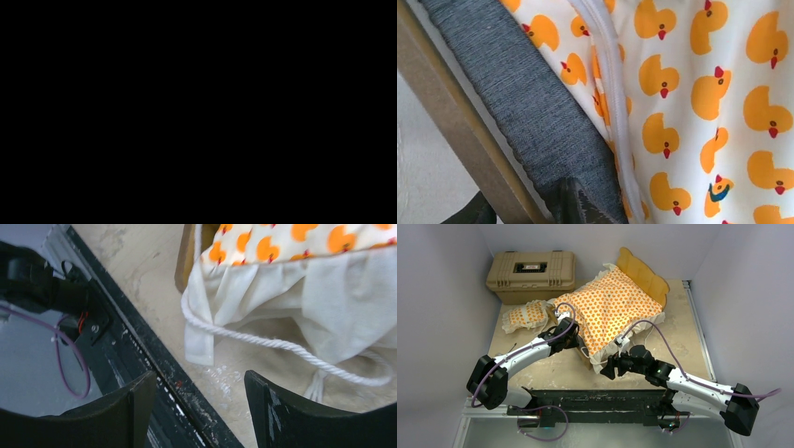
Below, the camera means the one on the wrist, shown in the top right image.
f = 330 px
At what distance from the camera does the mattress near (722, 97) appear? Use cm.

16.0 centimeters

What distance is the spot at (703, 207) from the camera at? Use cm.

16.5 centimeters

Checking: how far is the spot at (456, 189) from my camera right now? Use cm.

20.6 centimeters

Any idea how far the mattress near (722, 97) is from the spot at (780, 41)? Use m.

0.032 meters

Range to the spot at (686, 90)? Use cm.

15.8 centimeters

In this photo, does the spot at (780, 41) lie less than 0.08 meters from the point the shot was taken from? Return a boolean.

False

